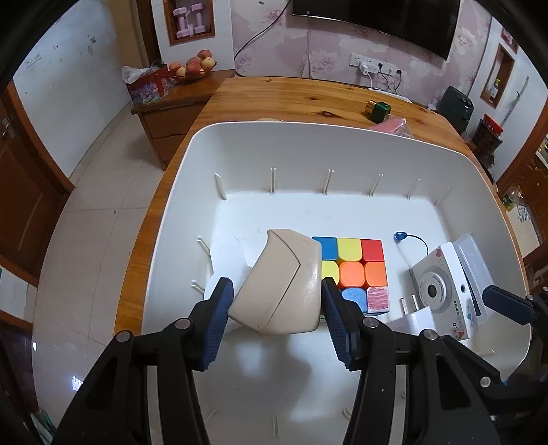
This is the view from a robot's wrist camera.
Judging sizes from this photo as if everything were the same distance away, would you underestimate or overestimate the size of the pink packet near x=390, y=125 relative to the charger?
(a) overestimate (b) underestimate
b
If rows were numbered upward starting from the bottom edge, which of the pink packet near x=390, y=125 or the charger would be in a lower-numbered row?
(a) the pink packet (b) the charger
b
